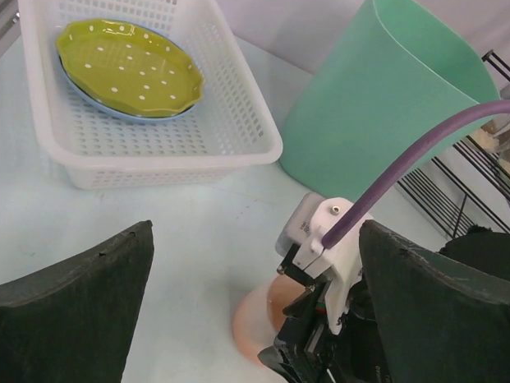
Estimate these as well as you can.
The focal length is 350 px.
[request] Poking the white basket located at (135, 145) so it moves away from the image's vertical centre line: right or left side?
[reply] Right.
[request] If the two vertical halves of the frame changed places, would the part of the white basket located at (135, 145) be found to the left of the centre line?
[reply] No.
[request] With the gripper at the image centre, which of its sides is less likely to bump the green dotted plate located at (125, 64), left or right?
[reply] Right.
